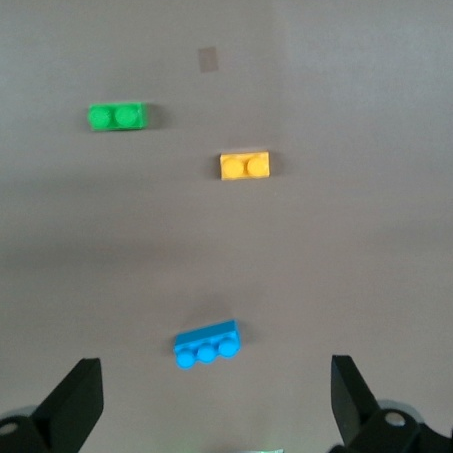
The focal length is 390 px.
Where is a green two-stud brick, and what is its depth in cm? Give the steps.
Position in the image: (107, 117)
Edge pixels: (116, 104), (117, 129)
Size in the image = sqrt((117 - 116)^2 + (129 - 104)^2) = 25 px
Physical size ≈ 3.0 cm
Distance = focal length * physical size / size in the image = 390 * 3.0 / 25 = 46.8 cm
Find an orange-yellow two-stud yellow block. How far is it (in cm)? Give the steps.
Position in the image: (236, 165)
Edge pixels: (221, 167), (269, 164)
Size in the image = sqrt((269 - 221)^2 + (167 - 164)^2) = 48 px
Physical size ≈ 6.2 cm
Distance = focal length * physical size / size in the image = 390 * 6.2 / 48 = 50.4 cm
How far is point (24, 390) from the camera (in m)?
0.62
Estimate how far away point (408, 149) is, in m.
0.54
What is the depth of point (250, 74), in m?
0.51
